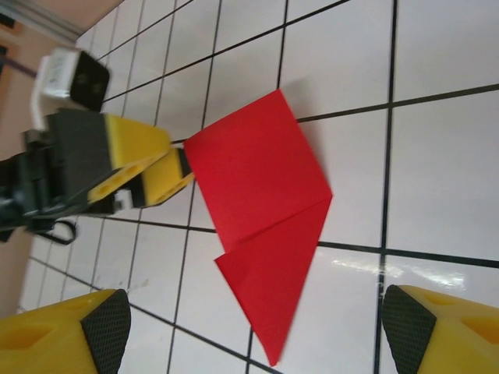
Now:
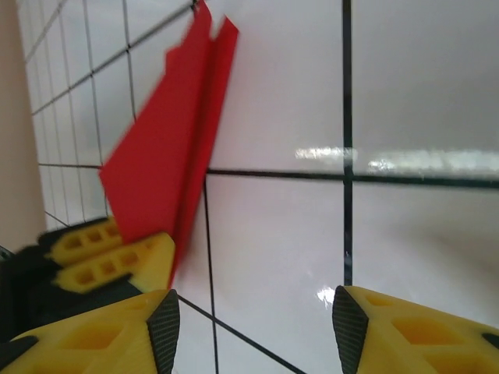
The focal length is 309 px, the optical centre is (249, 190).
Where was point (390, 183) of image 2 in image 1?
[411, 256]
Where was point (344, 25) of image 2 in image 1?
[386, 164]
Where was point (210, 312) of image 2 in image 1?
[245, 354]
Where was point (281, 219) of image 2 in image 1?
[329, 276]
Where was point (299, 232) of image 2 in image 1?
[343, 286]
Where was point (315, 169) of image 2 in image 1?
[359, 244]
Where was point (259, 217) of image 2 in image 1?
[309, 274]
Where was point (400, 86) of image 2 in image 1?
[418, 203]
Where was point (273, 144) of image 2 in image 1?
[328, 224]
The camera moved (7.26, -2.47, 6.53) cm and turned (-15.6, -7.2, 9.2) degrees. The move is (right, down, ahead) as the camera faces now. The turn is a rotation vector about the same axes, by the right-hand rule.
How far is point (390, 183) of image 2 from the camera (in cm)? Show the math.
In image 1: (411, 256)
Lens distortion: small
Corrected for the turn = (411, 256) rotated by (15.6, 7.2, -9.2) degrees = (465, 141)
Parallax in x = 465 - 390 = 75 px
Pixels from centre = 465 - 249 = 216 px
Depth = (focal length * move right - pixels from centre * move ahead) / parallax = (309 * 7.26 - 216 * 6.53) / 75 = (2243.34 - 1410.48) / 75 = 832.86 / 75 = 11.1 cm
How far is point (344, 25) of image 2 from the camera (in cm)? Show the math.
In image 1: (386, 164)
Lens distortion: small
Corrected for the turn = (386, 164) rotated by (15.6, 7.2, -9.2) degrees = (434, 41)
Parallax in x = 434 - 344 = 90 px
Pixels from centre = 434 - 249 = 185 px
Depth = (focal length * move right - pixels from centre * move ahead) / parallax = (309 * 7.26 - 185 * 6.53) / 90 = (2243.34 - 1208.05) / 90 = 1035.29 / 90 = 11.5 cm
